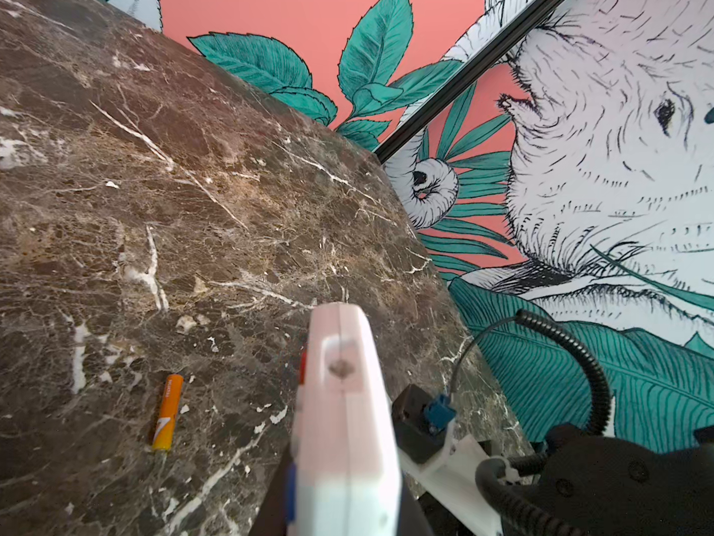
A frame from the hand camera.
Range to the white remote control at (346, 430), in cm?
6.1 cm
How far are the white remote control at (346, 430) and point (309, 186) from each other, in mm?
481 mm
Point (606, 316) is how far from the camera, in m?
0.677 m
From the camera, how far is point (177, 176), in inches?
12.6 in
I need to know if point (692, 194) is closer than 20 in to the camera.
Nope
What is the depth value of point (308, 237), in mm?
445 mm
